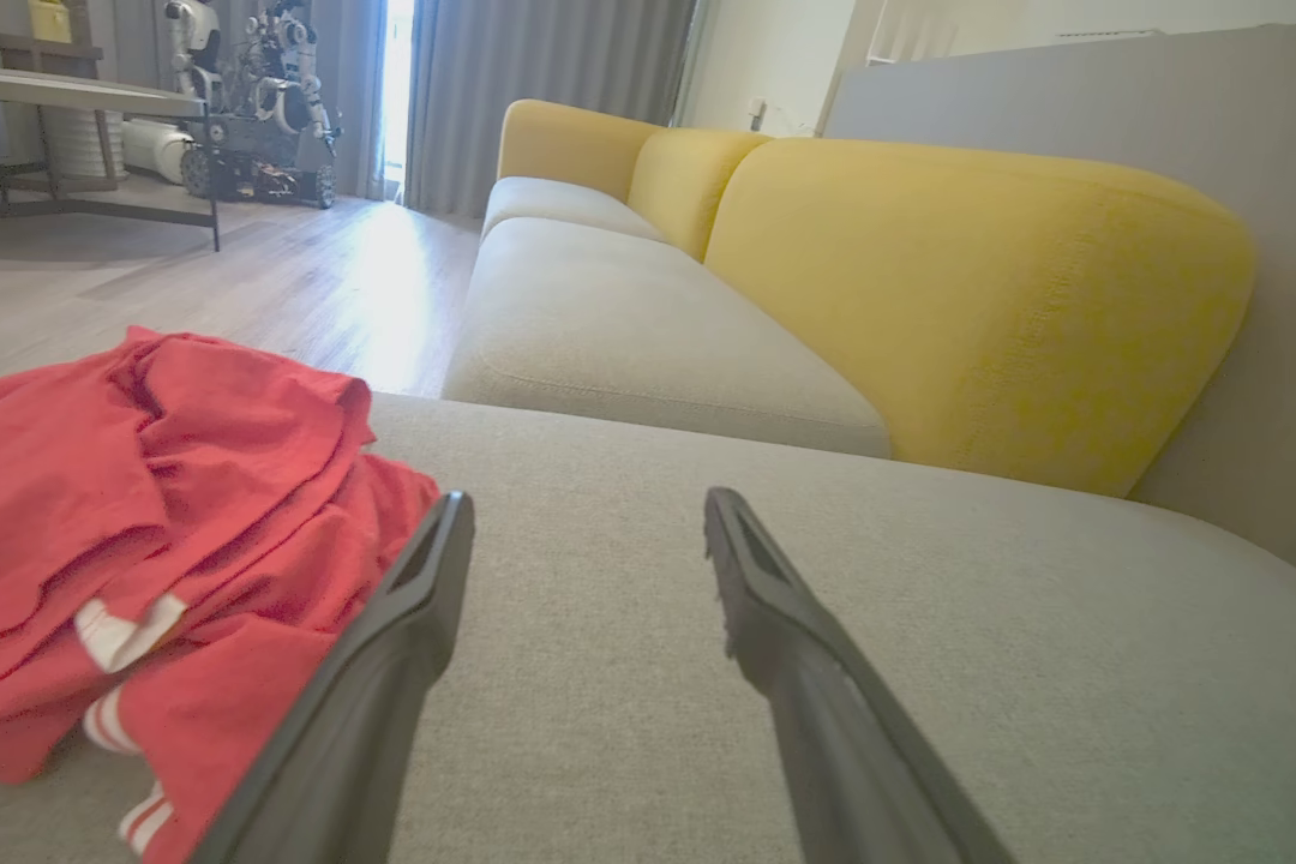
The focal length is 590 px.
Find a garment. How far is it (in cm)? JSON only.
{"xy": [112, 535], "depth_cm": 18.2}
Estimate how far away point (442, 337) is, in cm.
168.7
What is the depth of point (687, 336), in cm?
79.2
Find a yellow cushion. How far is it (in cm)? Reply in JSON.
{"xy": [1013, 289], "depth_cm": 65.0}
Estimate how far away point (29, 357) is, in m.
1.13
